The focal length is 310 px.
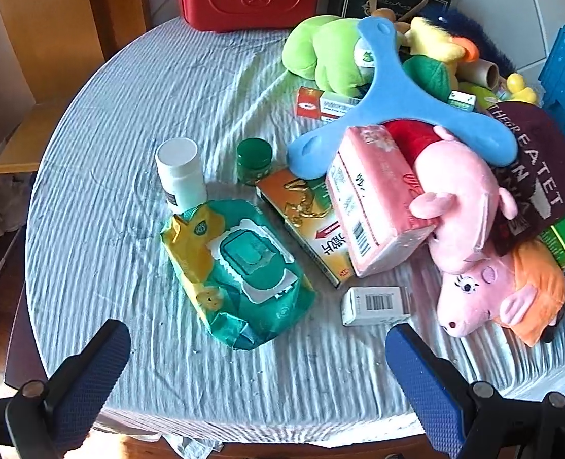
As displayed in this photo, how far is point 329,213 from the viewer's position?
1.102ft

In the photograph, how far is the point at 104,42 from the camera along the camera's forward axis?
620mm

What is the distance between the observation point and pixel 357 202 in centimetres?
27.4

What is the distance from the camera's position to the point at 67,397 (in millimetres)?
58

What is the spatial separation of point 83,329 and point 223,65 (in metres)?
0.491

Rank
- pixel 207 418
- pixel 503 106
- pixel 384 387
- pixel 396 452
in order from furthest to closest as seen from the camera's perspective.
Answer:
1. pixel 396 452
2. pixel 503 106
3. pixel 384 387
4. pixel 207 418

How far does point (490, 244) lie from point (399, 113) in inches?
6.76

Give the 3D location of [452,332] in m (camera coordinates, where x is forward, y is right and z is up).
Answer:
(0.275, 0.177, -0.104)

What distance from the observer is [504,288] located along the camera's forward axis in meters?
0.263

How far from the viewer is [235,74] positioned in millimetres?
500

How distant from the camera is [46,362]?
228 mm

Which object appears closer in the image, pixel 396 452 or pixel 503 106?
pixel 503 106

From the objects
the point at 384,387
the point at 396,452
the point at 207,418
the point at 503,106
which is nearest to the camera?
the point at 207,418

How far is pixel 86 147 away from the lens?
1.247 feet

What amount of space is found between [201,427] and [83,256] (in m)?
0.224

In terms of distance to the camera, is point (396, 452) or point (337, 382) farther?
point (396, 452)

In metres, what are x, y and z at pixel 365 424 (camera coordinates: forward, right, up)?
(0.261, 0.088, -0.194)

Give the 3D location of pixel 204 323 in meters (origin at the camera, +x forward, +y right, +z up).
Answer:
(0.252, -0.066, -0.081)

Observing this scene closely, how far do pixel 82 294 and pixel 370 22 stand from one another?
0.493m

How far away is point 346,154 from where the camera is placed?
284 mm

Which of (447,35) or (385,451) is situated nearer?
(447,35)

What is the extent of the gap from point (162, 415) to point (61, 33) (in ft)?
2.921

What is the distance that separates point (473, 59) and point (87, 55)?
870 mm
